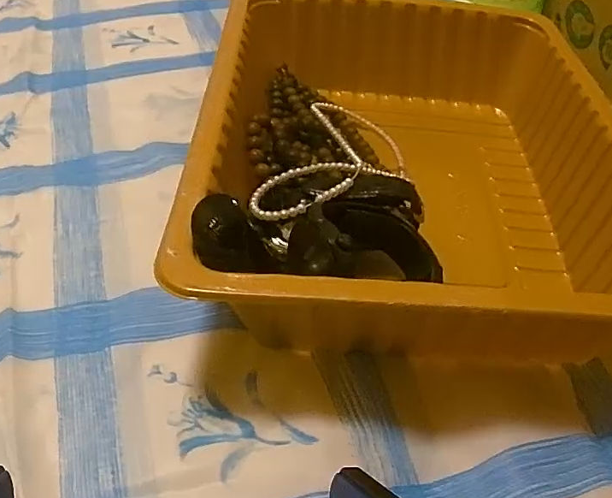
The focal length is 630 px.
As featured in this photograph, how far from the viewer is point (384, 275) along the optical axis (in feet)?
0.879

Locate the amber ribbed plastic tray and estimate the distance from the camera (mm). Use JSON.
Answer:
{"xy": [593, 161], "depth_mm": 304}

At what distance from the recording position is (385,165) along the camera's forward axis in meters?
0.361

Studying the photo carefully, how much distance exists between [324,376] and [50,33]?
390 mm

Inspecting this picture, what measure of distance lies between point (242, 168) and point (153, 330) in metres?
0.084

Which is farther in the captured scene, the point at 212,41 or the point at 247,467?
the point at 212,41

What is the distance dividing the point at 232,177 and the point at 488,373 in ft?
0.454

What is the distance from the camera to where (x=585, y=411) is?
0.251 meters

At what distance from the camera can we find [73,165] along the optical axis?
13.69 inches

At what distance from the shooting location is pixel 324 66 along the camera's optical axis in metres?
0.413

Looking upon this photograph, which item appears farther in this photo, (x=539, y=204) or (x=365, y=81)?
(x=365, y=81)

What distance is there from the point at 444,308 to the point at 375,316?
0.033 meters

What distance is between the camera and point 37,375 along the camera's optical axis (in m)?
0.244

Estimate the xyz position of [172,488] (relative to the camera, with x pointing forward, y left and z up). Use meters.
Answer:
(0.214, 0.046, -0.086)

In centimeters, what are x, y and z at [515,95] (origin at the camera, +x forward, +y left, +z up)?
(40.8, -14.4, 10.4)

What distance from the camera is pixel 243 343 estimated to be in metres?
0.265

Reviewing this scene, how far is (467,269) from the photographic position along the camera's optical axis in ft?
1.011

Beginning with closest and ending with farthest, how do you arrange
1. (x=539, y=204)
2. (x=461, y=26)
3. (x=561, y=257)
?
(x=561, y=257) → (x=539, y=204) → (x=461, y=26)
